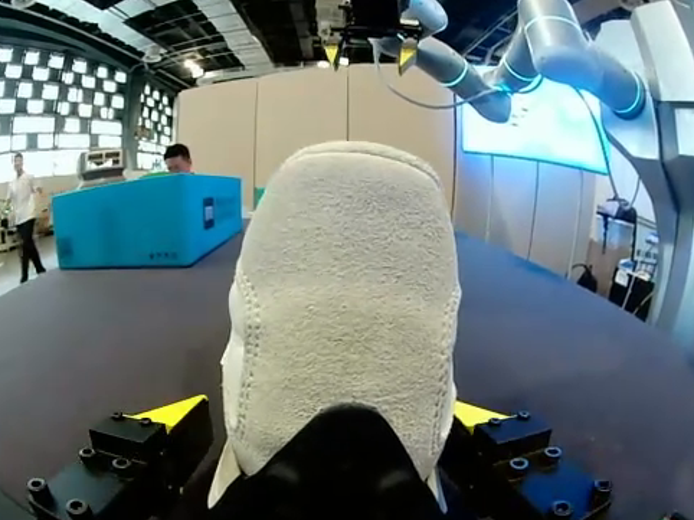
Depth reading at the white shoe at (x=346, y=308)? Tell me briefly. Depth: 6.5 cm.
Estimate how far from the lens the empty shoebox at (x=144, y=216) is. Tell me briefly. Roughly 38.2 cm.
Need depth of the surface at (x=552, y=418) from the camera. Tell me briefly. About 13.6 cm.
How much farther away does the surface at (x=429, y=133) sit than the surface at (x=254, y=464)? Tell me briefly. 204.4 cm.
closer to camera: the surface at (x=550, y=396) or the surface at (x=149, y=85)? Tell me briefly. The nearer one is the surface at (x=550, y=396).
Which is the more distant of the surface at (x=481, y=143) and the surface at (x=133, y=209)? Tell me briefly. The more distant is the surface at (x=481, y=143).
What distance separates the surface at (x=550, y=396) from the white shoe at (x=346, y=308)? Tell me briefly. Estimated: 18.4 cm.
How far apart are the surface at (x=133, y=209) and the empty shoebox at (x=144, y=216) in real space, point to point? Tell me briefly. Looks like 2.5 cm.
